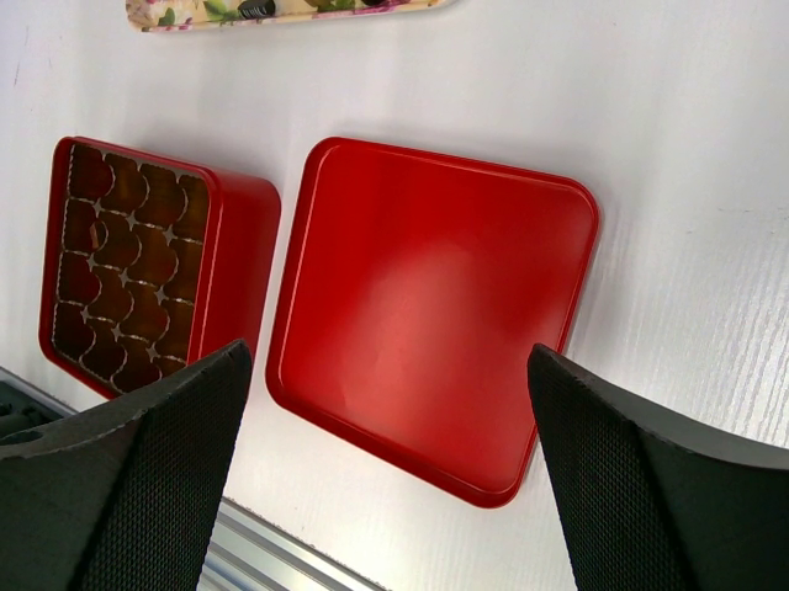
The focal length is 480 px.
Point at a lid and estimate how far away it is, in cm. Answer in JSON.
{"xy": [432, 314], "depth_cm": 28.7}
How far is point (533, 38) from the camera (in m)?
0.25
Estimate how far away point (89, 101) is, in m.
0.44
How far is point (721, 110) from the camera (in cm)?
21.3
